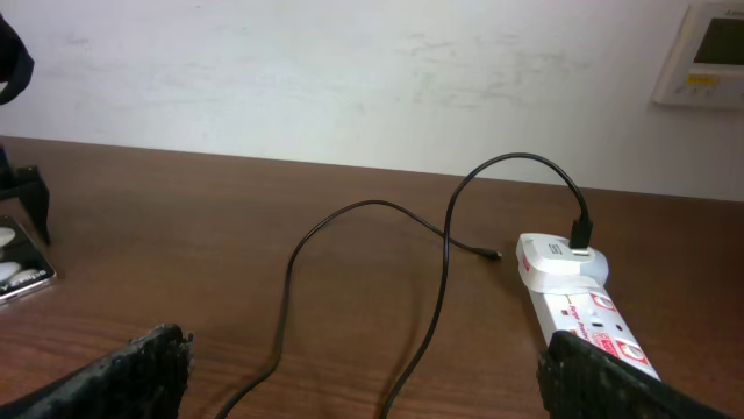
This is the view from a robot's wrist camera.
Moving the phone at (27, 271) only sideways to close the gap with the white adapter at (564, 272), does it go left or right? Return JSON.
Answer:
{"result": "right"}
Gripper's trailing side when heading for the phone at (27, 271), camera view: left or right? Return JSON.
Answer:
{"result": "right"}
